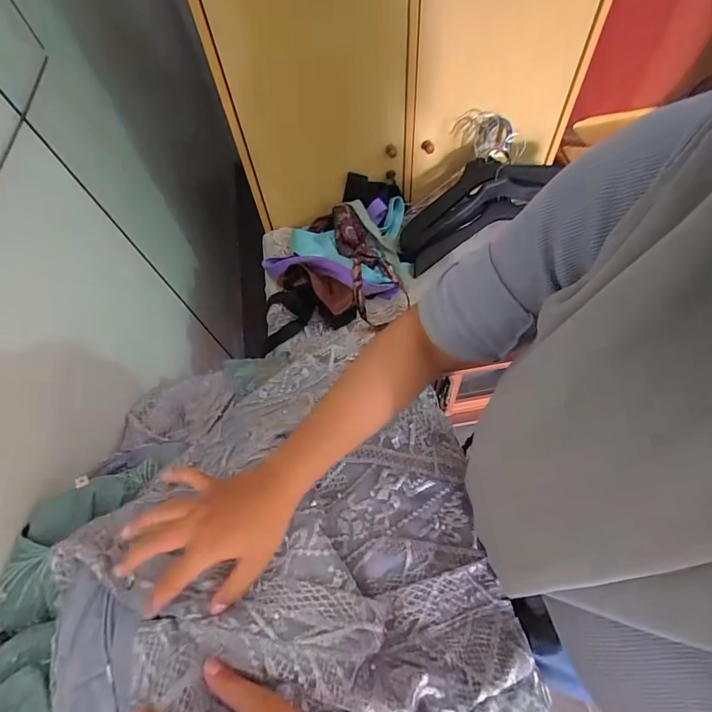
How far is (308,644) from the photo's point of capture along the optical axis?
323mm

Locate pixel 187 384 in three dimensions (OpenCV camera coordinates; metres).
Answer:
(-0.289, 0.049, 0.684)

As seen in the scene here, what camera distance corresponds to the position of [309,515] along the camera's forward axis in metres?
0.37

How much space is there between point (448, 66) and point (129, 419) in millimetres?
889

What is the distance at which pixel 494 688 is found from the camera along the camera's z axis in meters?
0.38

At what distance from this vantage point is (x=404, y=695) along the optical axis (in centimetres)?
35.3

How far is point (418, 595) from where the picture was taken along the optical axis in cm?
40.7

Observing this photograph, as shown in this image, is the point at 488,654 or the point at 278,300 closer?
the point at 488,654

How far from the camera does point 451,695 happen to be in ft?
1.22

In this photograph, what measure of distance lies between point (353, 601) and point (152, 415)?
466mm

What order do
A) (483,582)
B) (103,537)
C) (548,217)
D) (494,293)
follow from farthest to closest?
(483,582)
(103,537)
(494,293)
(548,217)

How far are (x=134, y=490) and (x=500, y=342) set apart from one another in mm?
440

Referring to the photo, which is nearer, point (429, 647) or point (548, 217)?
point (548, 217)

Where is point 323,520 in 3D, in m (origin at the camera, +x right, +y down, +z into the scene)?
(-0.030, 0.153, 0.371)

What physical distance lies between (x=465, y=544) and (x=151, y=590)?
1.059 ft

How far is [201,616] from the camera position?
1.116ft

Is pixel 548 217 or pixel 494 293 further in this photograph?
pixel 494 293

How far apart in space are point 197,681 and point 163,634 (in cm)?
4.7

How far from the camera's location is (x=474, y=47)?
2.548ft

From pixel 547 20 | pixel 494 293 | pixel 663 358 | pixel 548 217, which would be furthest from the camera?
pixel 547 20

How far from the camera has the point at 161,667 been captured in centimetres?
31.4

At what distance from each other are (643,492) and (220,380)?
609 mm

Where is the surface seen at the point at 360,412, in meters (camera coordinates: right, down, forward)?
(0.004, 0.052, 0.370)
